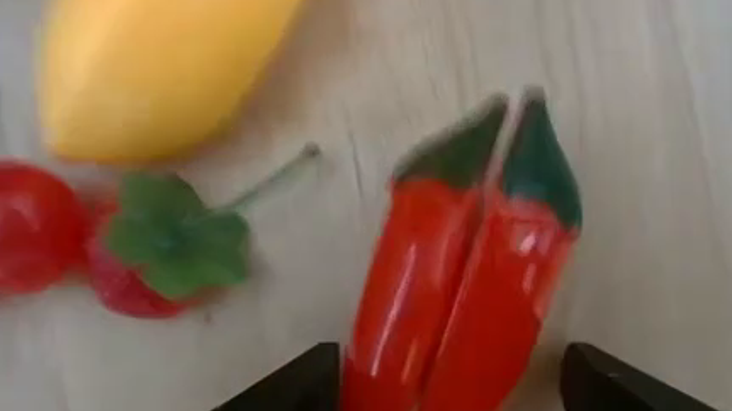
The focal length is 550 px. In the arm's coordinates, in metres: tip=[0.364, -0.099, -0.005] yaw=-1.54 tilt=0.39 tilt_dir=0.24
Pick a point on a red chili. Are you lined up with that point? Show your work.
Red chili: pixel (456, 332)
Going straight down, the gripper lands at: (449, 371)
Offset right in the image ≈ 0.000 m
Offset up in the image ≈ 0.010 m
Image right, in the arm's axes = (cos(yaw), sin(yaw)) = (cos(-1.54), sin(-1.54)) = (0.031, -1.000)
Image up, in the arm's axes = (-sin(yaw), cos(yaw)) = (1.000, 0.031)
Move = offset right × image right + offset up × image up = 0.000 × (0.031, -1.000) + 0.010 × (1.000, 0.031) = (0.010, 0.000) m
Goal = tip + move = (0.364, -0.099) + (0.010, 0.000) = (0.374, -0.099) m
Distance to move = √(0.010² + 0.000²) = 0.010 m
Lined up (within 0.02 m)? 0.010 < 0.02, so yes
